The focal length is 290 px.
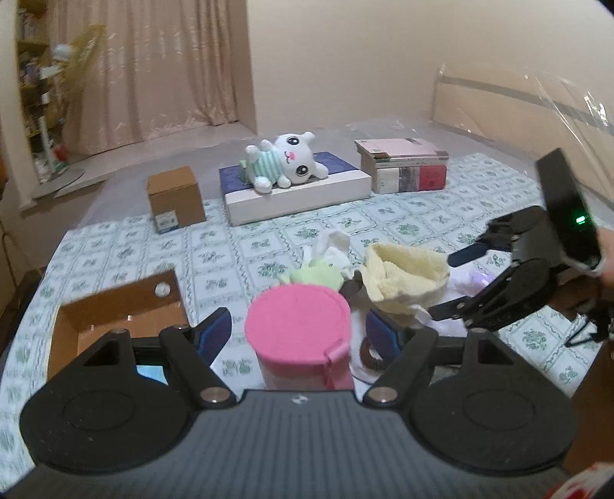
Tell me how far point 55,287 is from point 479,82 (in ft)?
6.846

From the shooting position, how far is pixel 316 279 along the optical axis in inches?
15.82

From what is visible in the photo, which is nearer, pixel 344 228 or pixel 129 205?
pixel 344 228

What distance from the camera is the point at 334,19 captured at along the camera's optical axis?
3.933 feet

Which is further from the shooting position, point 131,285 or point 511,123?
point 511,123

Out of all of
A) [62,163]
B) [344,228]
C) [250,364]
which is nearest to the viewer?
[250,364]

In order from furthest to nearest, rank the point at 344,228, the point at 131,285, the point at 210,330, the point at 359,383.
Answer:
1. the point at 344,228
2. the point at 131,285
3. the point at 359,383
4. the point at 210,330

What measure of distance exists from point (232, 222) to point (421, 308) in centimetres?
46.3

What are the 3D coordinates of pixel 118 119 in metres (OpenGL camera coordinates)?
(-1.339, 0.910, -1.658)

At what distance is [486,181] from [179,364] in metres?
1.015

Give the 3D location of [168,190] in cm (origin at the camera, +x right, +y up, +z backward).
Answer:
(-29.4, 11.5, -58.8)

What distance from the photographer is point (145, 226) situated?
2.136ft

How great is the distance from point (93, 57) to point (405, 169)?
169.7 centimetres

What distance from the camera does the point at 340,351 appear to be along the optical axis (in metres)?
0.202

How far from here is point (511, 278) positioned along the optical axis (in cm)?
19.5

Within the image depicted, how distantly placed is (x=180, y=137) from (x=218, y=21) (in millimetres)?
907

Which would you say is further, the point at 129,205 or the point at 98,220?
the point at 129,205

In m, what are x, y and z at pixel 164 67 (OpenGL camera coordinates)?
(-0.970, 1.257, -1.606)

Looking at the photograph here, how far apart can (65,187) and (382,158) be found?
5.002 feet

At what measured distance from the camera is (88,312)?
0.349 m

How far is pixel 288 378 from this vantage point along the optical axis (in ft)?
0.712

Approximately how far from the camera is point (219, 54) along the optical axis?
1.635m

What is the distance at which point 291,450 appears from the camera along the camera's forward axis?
0.042 meters
